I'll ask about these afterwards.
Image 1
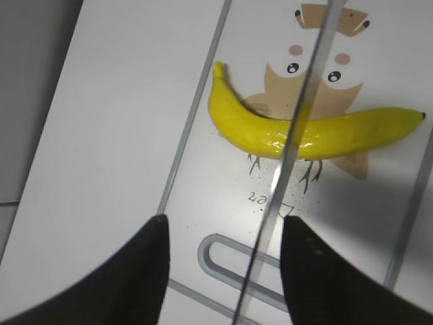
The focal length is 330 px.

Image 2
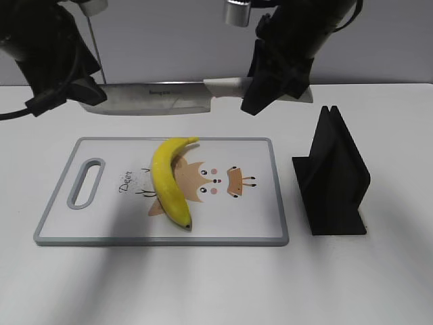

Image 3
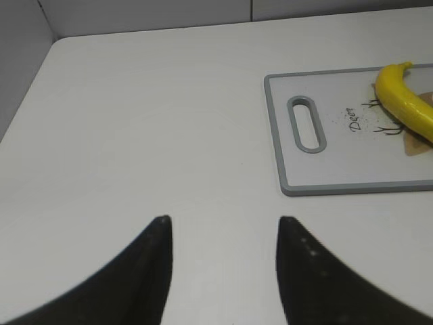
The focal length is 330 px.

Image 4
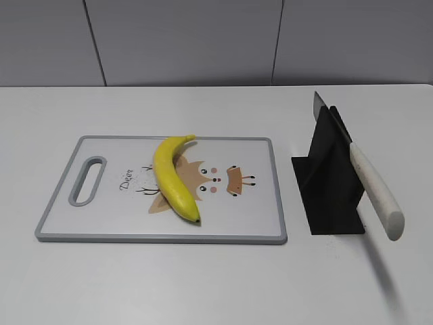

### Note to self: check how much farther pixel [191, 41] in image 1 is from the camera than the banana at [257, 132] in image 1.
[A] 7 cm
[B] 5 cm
A

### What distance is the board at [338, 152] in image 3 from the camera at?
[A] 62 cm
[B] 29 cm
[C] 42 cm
C

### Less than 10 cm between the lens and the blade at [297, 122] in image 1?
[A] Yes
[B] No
B

